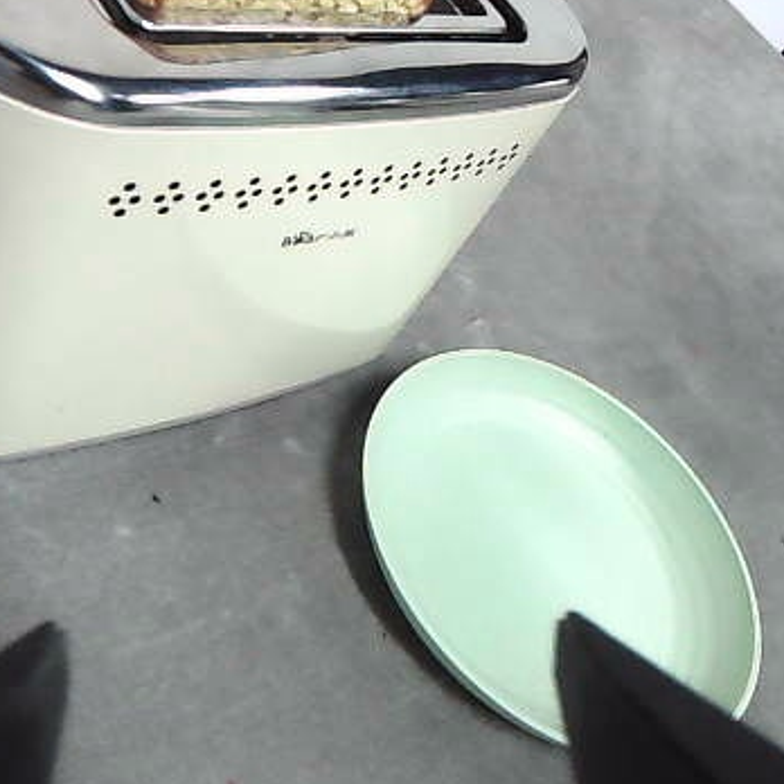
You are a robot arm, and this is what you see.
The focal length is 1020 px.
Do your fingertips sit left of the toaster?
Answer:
no
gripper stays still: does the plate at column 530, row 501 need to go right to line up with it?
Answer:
no
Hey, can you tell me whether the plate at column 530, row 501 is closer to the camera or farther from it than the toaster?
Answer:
farther
